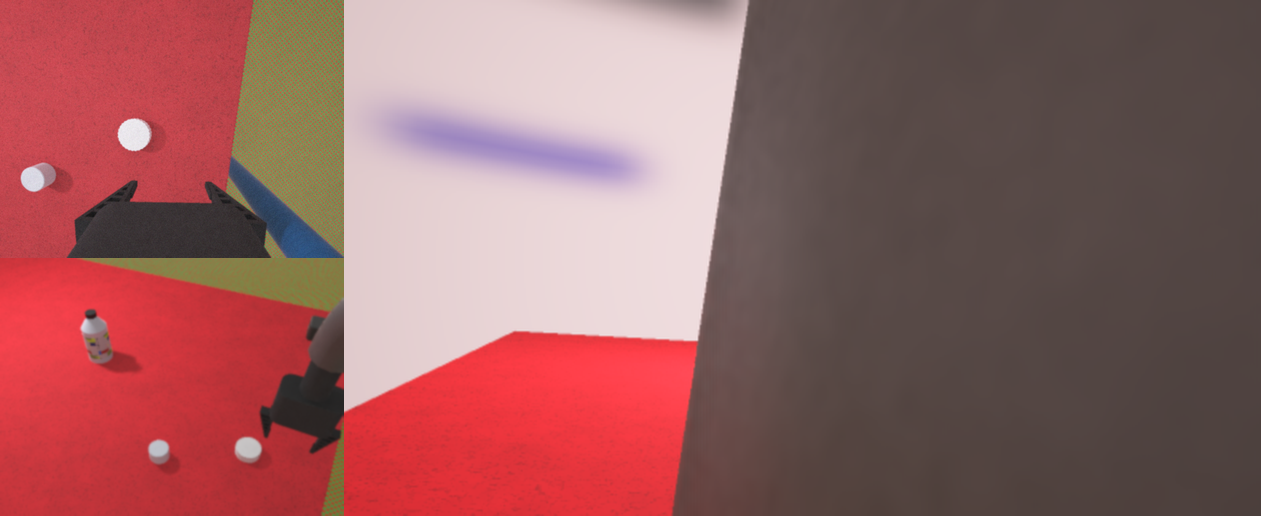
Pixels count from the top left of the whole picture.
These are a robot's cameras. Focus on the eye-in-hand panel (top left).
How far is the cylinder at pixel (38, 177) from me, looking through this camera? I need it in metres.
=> 0.276 metres
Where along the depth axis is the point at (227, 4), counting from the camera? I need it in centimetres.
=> 25.5 centimetres
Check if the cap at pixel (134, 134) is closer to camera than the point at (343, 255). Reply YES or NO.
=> YES
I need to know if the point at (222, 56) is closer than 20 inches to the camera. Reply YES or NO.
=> YES
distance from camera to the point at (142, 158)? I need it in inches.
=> 11.3 inches
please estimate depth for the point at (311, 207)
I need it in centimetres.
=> 118.4 centimetres
